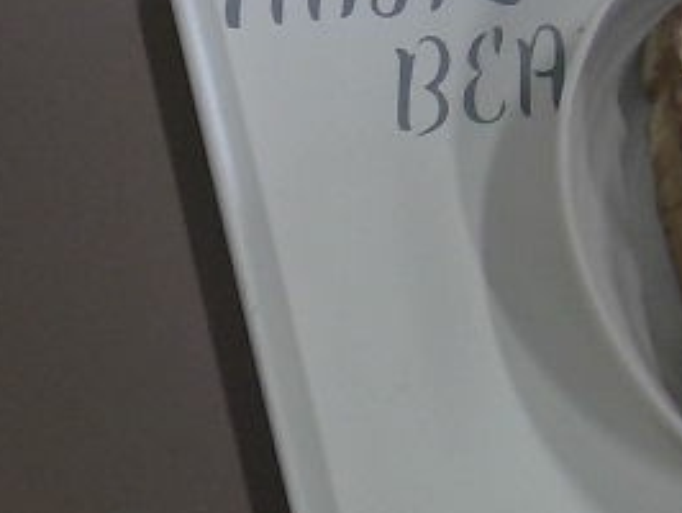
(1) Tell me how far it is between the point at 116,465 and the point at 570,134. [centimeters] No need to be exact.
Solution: 16 centimeters.
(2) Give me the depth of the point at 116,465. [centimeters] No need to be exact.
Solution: 31 centimeters.
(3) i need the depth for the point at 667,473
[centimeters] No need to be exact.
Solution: 34 centimeters.
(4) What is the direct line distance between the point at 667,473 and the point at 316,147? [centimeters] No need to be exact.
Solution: 14 centimeters.
